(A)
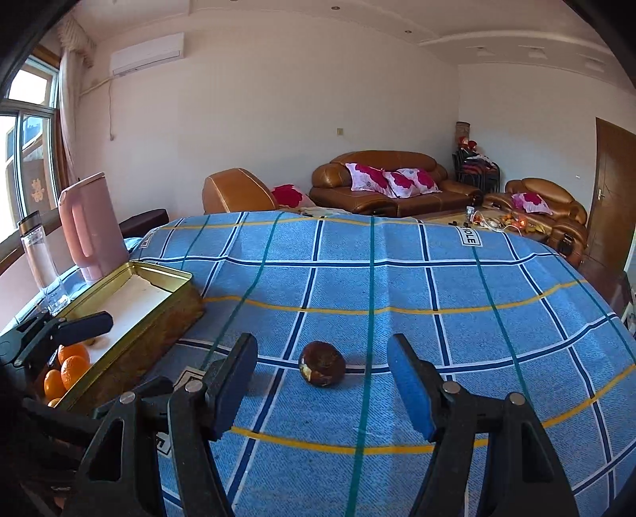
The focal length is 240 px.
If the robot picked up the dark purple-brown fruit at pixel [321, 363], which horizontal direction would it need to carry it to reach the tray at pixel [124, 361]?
left
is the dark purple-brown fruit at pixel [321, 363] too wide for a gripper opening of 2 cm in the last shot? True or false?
true
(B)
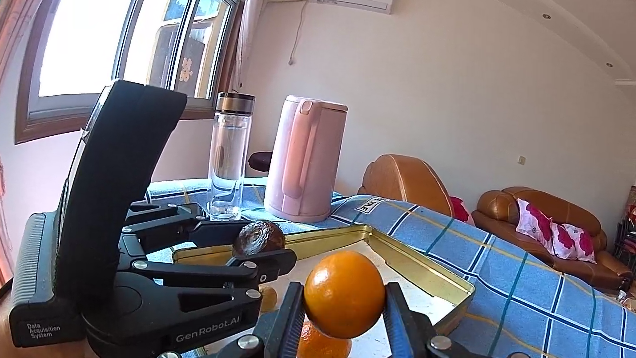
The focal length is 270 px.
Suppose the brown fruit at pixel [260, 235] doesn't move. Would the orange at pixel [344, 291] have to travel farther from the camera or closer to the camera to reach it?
farther
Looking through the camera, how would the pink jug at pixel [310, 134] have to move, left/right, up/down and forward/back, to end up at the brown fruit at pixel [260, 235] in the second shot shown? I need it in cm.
left by 0.8, then down by 14.3, then back by 22.6
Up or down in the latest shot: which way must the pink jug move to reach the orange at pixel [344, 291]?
down
